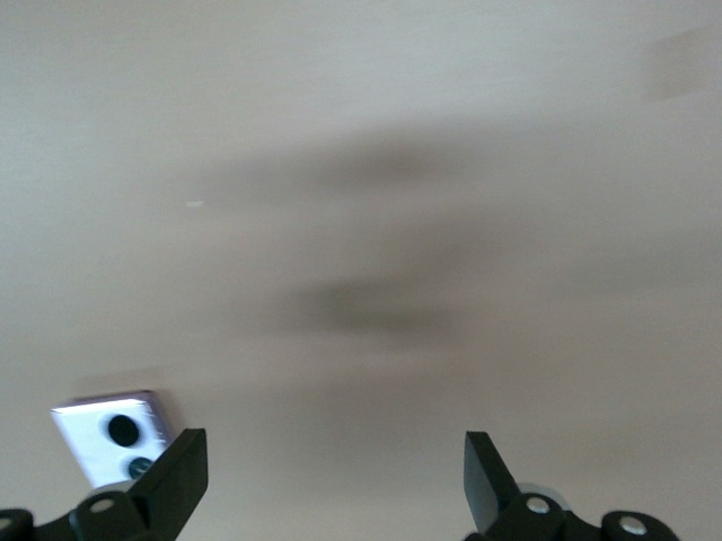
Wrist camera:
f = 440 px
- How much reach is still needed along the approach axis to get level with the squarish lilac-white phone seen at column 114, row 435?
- 6.4 inches
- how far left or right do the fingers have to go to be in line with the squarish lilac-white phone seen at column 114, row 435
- 7.1 inches to the left
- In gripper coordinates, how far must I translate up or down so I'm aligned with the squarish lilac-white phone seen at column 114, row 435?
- 3.0 inches down
